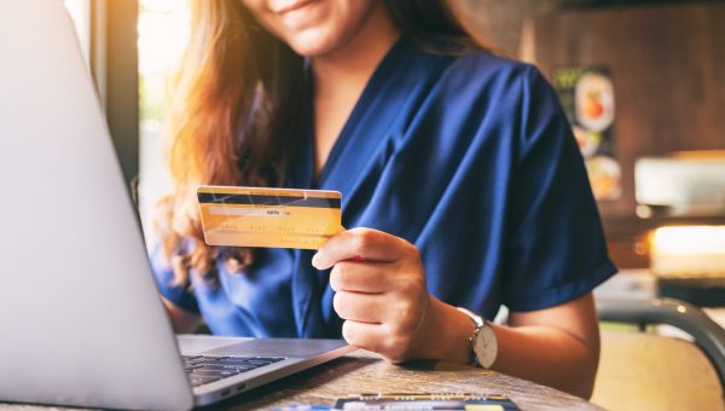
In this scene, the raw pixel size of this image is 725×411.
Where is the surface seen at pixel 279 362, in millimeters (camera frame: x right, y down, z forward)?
(-67, 127, 585)

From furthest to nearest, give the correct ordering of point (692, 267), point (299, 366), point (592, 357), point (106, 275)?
point (692, 267)
point (592, 357)
point (299, 366)
point (106, 275)

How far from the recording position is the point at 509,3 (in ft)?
14.7

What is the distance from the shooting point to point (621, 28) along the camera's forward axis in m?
4.23

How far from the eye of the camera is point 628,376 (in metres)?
1.14

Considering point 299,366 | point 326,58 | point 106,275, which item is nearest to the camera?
point 106,275

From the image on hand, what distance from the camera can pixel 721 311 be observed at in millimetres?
3439

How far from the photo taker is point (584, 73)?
4.27 meters

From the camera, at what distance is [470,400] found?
467 millimetres

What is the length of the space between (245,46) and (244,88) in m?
0.07

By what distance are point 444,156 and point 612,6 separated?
3916mm

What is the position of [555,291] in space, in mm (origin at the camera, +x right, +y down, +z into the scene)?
(240, 108, 897)

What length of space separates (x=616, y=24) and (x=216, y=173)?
3.71 m

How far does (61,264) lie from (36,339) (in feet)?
0.19

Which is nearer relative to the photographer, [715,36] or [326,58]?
[326,58]

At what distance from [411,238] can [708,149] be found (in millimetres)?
3779

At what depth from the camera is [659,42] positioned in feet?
13.7

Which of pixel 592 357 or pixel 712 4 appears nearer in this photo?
pixel 592 357

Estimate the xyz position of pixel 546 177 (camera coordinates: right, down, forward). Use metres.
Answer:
(0.24, -0.04, 0.94)

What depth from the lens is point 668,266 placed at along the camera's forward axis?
3.92m

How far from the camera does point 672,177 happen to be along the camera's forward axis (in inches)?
171

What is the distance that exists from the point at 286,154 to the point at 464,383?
614 mm
